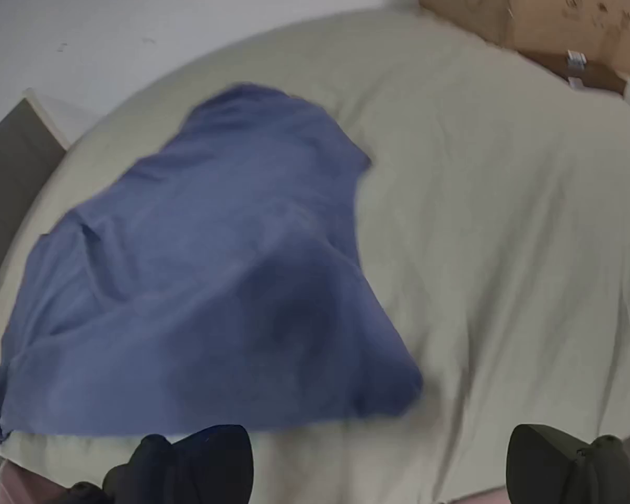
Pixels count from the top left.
Compute the depth of the surface at (434, 491) in camera coordinates.
[A] 11.7 inches
[B] 2.8 inches
[C] 7.2 inches
[D] 4.5 inches

D

what depth is the surface at (397, 349) at
[A] 3.5 inches
[B] 6.2 inches

B

Need the farther of the surface at (447, 47) and the surface at (184, 378) from the camera.
[A] the surface at (184, 378)
[B] the surface at (447, 47)

B

